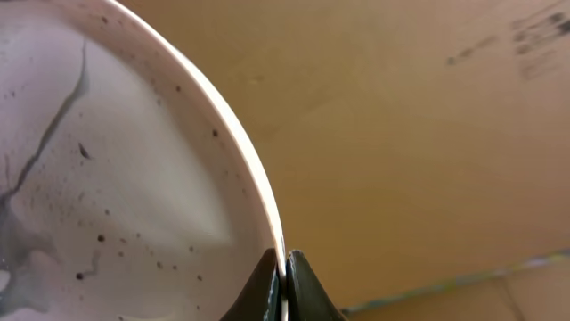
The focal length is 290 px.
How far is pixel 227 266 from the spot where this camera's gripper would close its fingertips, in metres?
0.027

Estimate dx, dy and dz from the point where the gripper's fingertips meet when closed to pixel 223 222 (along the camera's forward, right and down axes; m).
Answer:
(0.013, -0.022, -0.011)

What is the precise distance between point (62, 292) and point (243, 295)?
0.426 feet

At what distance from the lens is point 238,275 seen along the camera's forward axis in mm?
109

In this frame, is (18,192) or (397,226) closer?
(18,192)

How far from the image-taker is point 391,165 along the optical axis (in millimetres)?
474

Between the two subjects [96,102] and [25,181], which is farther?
[25,181]

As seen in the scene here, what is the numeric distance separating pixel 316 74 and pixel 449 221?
0.357 m

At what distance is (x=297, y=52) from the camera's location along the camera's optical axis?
40.4cm

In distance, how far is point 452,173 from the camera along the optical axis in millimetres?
465

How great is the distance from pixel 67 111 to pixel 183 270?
0.081 metres

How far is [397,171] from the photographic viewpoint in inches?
18.84

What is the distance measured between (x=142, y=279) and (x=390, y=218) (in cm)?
48.7

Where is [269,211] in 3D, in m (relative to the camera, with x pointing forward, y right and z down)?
(0.099, -0.004, 0.018)

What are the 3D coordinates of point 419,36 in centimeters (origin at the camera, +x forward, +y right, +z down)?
(37.1, 17.8, -15.9)

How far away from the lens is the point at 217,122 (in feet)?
0.320

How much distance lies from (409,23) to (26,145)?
402 millimetres

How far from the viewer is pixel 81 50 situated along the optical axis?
0.106 m

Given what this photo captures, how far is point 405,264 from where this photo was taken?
594 millimetres

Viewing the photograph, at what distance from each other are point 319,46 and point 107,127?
1.109 ft

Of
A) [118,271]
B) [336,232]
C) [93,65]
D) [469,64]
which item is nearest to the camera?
[93,65]

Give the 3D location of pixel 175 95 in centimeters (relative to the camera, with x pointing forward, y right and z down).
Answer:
(10.1, -3.8, -2.2)

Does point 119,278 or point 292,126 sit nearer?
point 119,278

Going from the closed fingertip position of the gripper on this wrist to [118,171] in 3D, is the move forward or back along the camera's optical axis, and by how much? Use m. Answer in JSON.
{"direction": "forward", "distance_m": 0.022}

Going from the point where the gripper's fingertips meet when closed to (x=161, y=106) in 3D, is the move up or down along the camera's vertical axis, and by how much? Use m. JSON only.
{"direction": "up", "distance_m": 0.054}

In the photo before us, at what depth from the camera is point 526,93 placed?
1.272 feet

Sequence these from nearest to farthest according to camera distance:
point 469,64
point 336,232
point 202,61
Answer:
point 469,64, point 202,61, point 336,232
